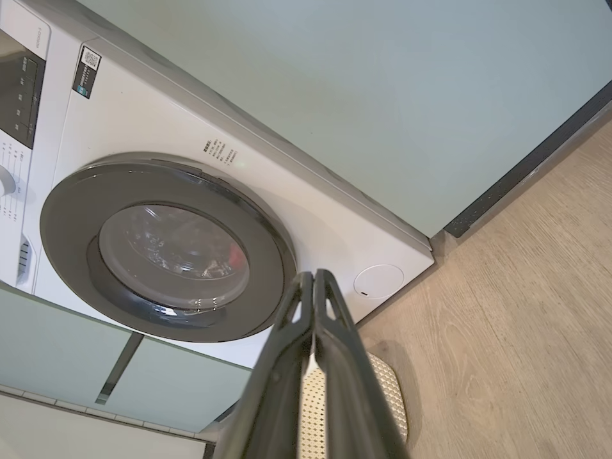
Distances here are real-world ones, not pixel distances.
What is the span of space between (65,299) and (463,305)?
2.812 feet

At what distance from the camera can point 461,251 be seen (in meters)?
0.65

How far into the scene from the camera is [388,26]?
402 mm

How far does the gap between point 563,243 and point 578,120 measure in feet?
0.69

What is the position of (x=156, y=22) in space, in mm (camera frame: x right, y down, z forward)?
(-192, -266, 393)

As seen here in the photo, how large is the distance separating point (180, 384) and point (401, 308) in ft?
2.44

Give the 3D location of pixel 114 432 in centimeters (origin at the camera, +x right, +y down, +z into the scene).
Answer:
(-69.7, 73.9, 111.4)

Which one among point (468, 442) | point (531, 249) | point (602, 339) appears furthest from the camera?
point (531, 249)

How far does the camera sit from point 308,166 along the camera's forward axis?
20.68 inches

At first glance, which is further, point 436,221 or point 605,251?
point 436,221

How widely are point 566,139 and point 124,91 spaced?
71.2 cm

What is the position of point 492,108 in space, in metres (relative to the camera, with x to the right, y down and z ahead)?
(0.289, -0.188, 0.470)

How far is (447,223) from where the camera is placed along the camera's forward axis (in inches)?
23.67

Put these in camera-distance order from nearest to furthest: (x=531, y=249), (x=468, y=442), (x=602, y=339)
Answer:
(x=602, y=339)
(x=468, y=442)
(x=531, y=249)

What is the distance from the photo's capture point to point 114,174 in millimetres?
490

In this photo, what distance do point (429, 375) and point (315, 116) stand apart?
20.05 inches

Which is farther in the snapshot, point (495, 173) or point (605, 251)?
point (495, 173)

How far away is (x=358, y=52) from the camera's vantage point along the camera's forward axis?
0.42 m

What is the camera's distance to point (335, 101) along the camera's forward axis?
0.46 meters

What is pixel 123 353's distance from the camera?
0.87 metres

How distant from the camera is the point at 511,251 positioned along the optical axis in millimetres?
554

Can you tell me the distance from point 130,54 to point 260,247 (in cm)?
35.1
